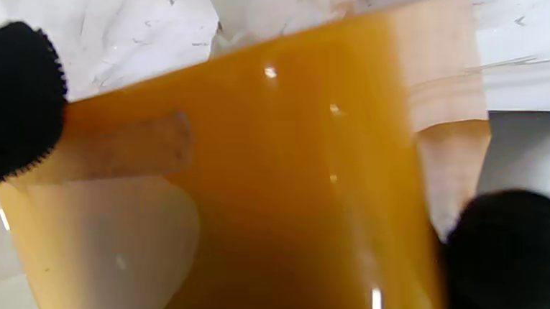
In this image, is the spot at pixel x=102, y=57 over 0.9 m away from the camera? No
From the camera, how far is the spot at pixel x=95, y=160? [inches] 2.8 in
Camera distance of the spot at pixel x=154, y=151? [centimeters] 6.6 cm
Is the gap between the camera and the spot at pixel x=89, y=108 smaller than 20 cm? Yes
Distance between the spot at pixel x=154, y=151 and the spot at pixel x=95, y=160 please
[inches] 0.6 in
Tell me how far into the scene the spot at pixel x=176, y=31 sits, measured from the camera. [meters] 0.273 m
